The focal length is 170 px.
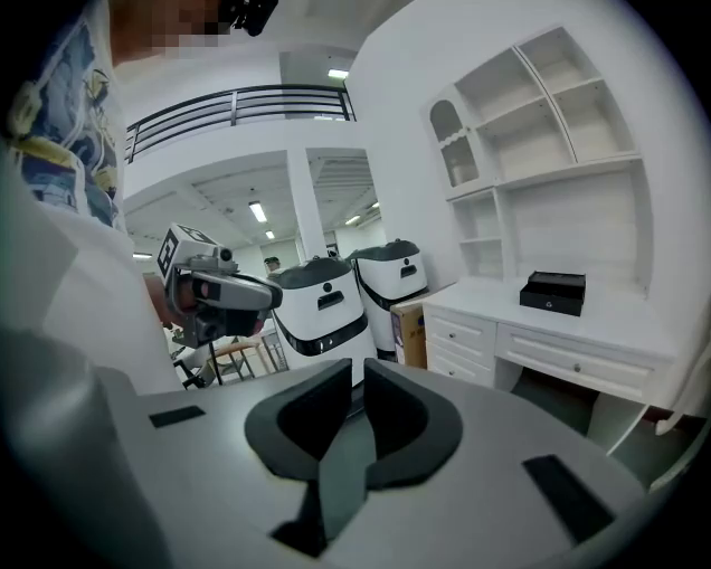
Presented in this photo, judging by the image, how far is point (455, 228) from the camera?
88.0 centimetres

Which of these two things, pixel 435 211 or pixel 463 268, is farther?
pixel 435 211

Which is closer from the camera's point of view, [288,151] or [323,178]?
[288,151]

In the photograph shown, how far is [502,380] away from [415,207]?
1.45 meters

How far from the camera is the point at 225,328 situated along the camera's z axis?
7.74 inches

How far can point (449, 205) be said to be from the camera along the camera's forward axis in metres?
0.86

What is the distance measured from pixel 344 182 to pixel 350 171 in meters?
0.43

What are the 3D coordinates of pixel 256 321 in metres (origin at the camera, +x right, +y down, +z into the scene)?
(-0.128, 0.048, 0.199)

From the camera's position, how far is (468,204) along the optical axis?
910mm

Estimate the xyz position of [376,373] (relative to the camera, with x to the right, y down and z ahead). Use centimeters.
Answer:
(1.2, 5.1, 9.0)

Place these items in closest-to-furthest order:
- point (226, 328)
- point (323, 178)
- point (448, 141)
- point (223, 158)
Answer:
point (226, 328) < point (448, 141) < point (223, 158) < point (323, 178)

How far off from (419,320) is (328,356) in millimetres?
565

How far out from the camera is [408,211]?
60.04 inches

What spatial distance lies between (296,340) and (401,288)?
2.604ft

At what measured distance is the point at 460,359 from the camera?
0.68 m

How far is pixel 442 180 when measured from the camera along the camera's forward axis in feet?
2.69

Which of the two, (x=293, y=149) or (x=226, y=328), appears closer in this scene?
(x=226, y=328)

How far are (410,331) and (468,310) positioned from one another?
1.391 feet

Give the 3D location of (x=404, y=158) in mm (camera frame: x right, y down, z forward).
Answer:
(456, -1188, 1331)

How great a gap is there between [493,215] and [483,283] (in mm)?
434

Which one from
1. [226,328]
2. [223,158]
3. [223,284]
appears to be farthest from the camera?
[223,158]

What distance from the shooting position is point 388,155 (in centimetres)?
149.6

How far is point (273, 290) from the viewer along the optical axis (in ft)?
0.58
